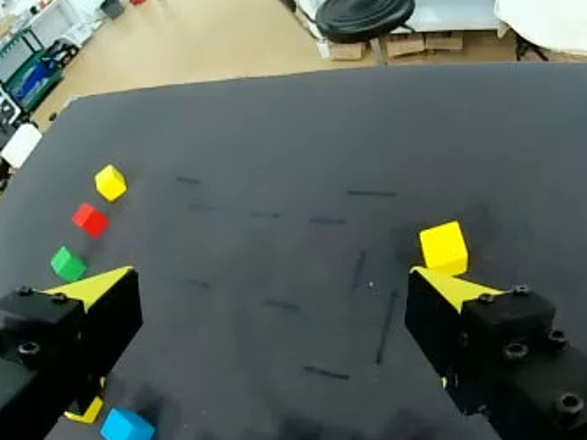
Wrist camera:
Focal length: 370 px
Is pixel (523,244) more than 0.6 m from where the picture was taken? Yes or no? No
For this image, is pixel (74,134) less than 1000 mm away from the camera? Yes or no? Yes
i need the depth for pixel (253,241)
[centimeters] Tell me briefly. From the lens, pixel (253,241) is about 35.0 cm away.
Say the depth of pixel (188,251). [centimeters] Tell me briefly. From the lens, pixel (188,251) is about 37.1 cm away.
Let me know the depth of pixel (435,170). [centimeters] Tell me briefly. Along the camera's viewing axis, pixel (435,170) is 31.5 cm out.
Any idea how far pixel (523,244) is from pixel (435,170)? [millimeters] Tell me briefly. The distance from pixel (523,244) to pixel (435,170) is 107 mm.
